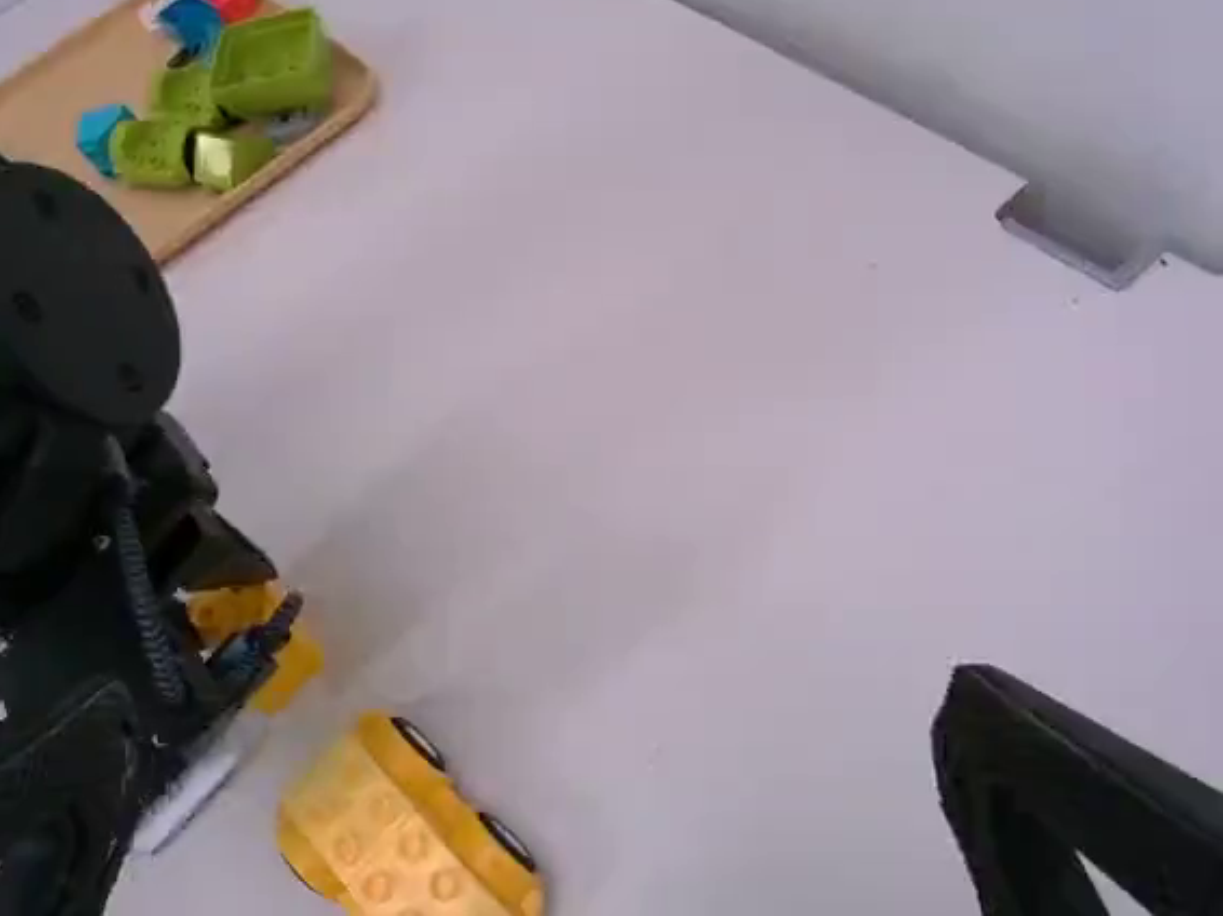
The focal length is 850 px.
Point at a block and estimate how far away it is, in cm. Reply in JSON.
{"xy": [96, 126], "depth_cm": 52.9}
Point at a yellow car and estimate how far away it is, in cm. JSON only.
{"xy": [381, 834], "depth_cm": 28.0}
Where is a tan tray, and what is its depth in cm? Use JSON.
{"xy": [102, 63], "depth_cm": 62.2}
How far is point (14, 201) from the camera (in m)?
0.169
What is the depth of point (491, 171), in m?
0.485
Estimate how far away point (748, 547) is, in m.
0.344
